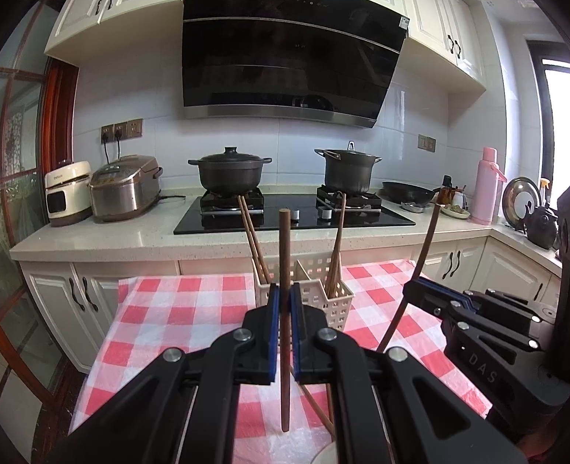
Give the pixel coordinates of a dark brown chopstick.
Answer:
[285, 324]

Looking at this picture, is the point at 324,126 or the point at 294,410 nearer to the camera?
the point at 294,410

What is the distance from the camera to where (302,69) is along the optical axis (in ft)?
2.456

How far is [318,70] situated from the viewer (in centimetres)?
75.9

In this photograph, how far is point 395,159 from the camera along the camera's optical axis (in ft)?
3.936

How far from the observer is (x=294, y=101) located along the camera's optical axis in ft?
2.838

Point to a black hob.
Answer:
(293, 213)

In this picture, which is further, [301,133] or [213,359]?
[301,133]

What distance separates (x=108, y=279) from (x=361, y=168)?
3.052ft

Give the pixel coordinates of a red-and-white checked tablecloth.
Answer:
(168,306)

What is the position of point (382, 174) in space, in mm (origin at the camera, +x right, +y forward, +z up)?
(574, 1219, 336)

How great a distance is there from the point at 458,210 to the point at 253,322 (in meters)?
1.181

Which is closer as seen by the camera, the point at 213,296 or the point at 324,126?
the point at 213,296

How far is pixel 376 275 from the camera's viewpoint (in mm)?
585

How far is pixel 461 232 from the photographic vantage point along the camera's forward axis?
2.334 feet

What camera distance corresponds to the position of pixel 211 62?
0.662 meters

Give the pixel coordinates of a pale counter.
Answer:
(102, 236)

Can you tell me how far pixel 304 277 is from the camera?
0.340 metres

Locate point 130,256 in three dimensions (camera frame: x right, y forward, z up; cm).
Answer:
(-39.5, 48.3, -6.2)

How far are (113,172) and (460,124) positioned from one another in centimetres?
191.7

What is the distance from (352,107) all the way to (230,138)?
596mm
